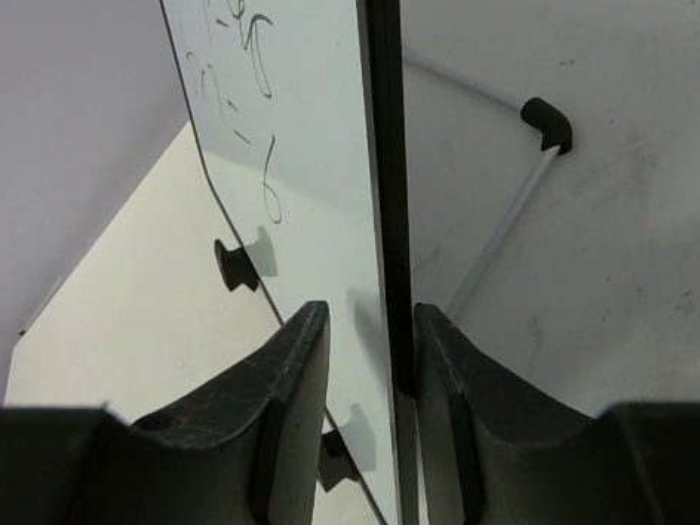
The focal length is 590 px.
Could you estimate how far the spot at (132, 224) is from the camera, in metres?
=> 0.617
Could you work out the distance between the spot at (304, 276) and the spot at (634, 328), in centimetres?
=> 10.8
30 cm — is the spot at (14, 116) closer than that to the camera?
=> No
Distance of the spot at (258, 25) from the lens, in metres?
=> 0.165
